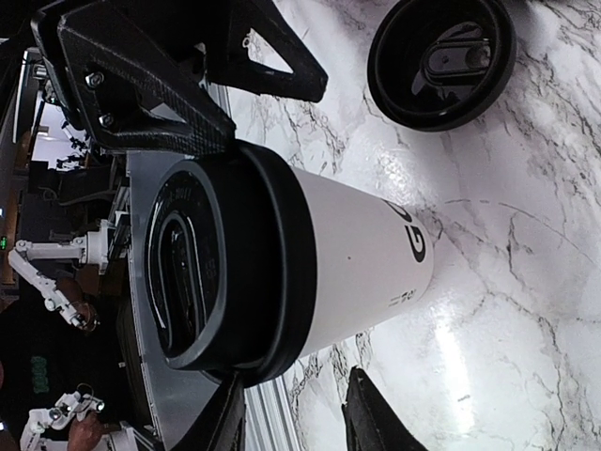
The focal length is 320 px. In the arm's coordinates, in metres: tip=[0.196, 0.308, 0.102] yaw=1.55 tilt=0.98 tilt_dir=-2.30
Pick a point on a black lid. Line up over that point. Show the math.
Black lid: at (441, 63)
Spot straight below the gripper: (429, 332)
Offset right in the image ~ 0.025 m
Offset up in the image ~ 0.145 m
Image right, in the arm's axes = (cos(yaw), sin(yaw)) = (cos(1.55), sin(1.55)) = (0.021, 1.000)
Image up, in the arm's axes = (-sin(yaw), cos(yaw)) = (-1.000, 0.021)
Move = offset right * image right + offset up * image up = 0.025 * (0.021, 1.000) + 0.145 * (-1.000, 0.021) = (-0.144, 0.028) m
Target = tip + move = (0.196, 0.308) + (-0.144, 0.028) = (0.052, 0.336) m
Length of the move = sqrt((-0.144)**2 + 0.028**2) = 0.147 m
Lined up already (within 0.02 m)? 0.147 >= 0.02, so no
